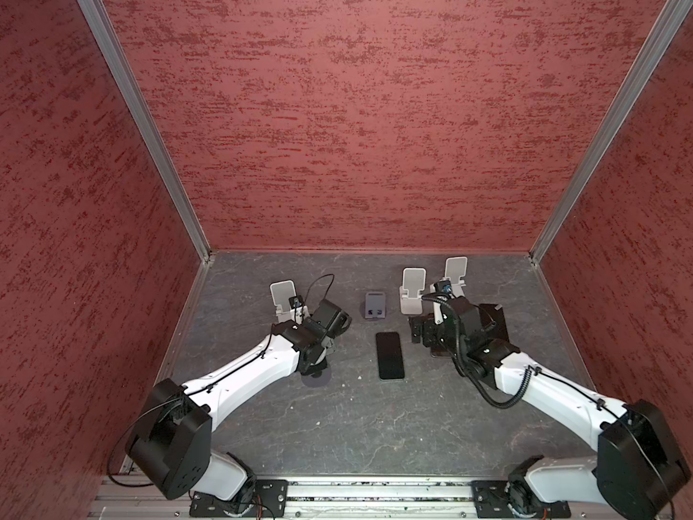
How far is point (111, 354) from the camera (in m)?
0.80
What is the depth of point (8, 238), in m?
0.56
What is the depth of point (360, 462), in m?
0.81
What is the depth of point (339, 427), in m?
0.86
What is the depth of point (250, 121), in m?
0.90
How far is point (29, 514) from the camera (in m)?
0.60
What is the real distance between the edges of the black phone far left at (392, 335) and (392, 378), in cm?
12.6
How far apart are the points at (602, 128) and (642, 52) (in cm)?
17.0
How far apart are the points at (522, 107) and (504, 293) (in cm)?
54.3
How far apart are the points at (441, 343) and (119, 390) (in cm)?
76.5
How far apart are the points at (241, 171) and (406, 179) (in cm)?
48.3
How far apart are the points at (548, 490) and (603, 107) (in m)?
0.90
